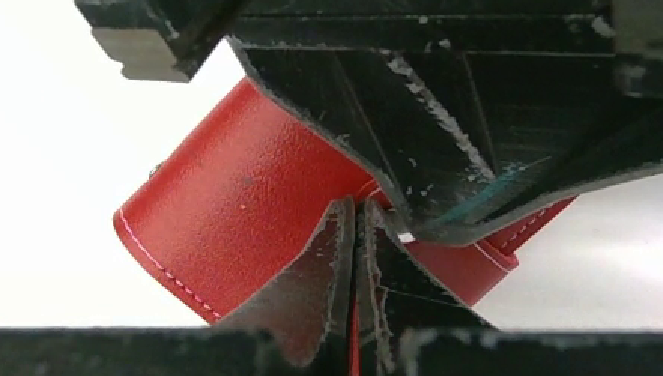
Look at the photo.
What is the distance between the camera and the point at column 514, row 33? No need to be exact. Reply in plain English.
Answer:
Estimated at 0.06 meters.
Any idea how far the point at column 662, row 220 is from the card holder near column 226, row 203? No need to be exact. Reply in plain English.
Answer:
Estimated: 0.12 meters.
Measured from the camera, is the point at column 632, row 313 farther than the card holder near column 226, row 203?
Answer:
yes
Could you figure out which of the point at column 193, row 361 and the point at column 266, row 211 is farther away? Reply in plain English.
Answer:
the point at column 266, row 211
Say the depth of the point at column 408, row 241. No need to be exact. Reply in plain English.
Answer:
0.15 meters from the camera.
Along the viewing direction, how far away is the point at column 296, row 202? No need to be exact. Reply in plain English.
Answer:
Its depth is about 0.15 meters.
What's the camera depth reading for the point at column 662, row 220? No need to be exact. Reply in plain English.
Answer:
Maybe 0.17 meters.
